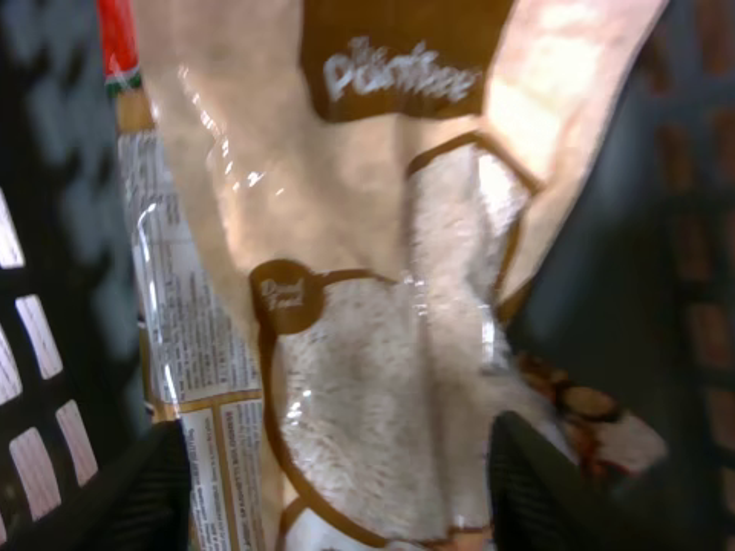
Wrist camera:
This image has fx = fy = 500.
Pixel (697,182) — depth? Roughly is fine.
187 mm or so.
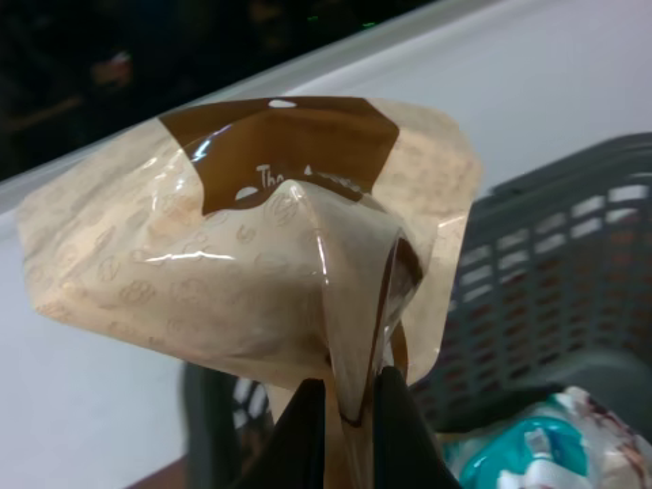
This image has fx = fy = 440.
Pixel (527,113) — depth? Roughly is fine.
479 mm or so.
